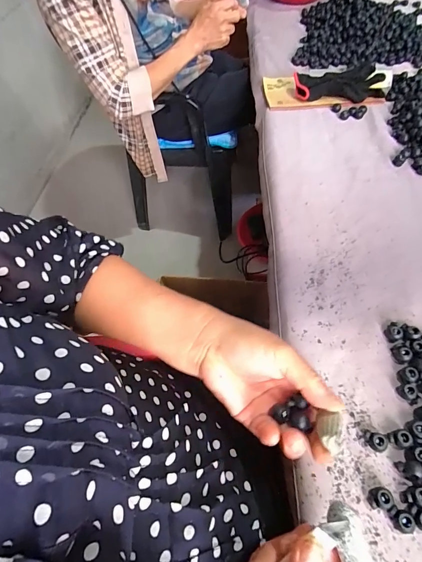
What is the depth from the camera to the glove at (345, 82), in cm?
62.1
